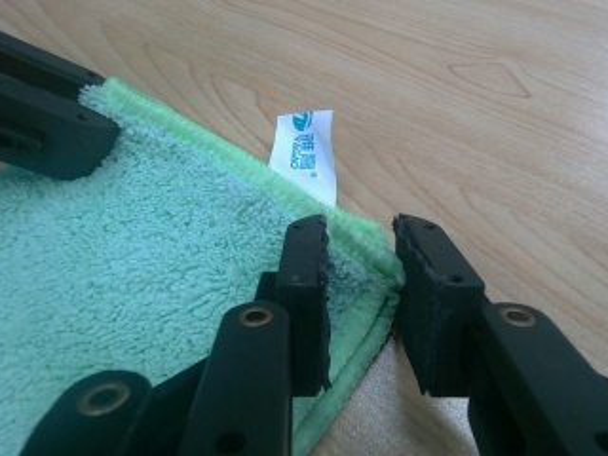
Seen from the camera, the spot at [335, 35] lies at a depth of 17.2 centimetres.
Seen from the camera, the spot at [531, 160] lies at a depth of 12.8 centimetres.
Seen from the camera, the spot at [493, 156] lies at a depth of 13.0 centimetres.
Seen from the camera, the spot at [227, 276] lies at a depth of 9.6 centimetres.
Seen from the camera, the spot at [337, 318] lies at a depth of 8.7 centimetres.
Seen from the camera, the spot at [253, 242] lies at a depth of 9.9 centimetres.
